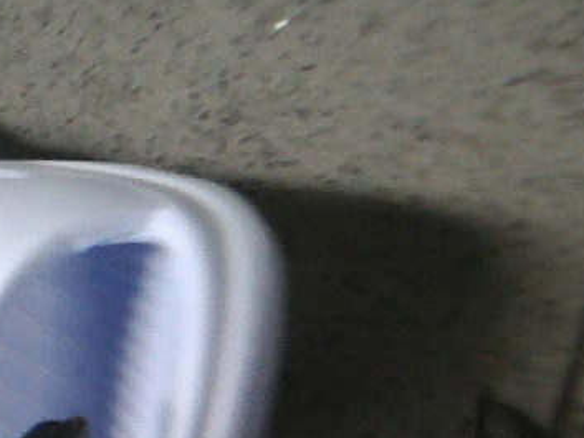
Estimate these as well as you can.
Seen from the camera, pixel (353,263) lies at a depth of 20 centimeters.
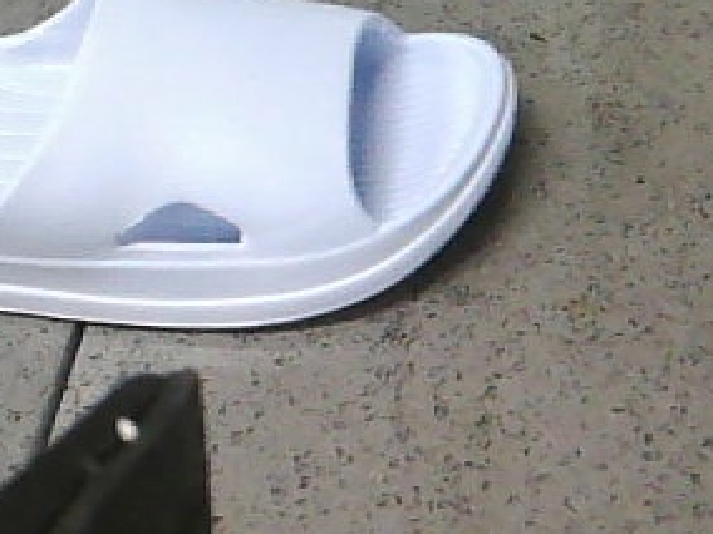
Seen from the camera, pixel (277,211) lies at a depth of 33 centimeters.
